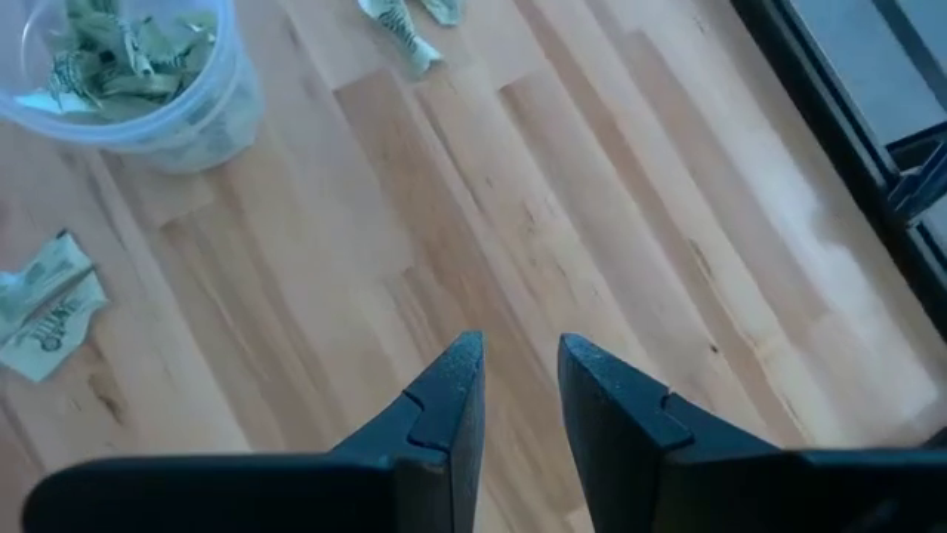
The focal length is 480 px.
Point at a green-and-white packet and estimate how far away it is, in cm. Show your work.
Pixel: (48, 339)
Edges: (44, 313), (75, 349)
Apparent span = sqrt((75 - 44)**2 + (349 - 313)**2) = 48 px
Real span ~ 2.4 cm
Distance from the camera = focal length * real span / apparent span = 480 * 2.4 / 48 = 24.0 cm
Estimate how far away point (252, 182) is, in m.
0.280
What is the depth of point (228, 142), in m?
0.257
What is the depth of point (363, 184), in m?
0.288
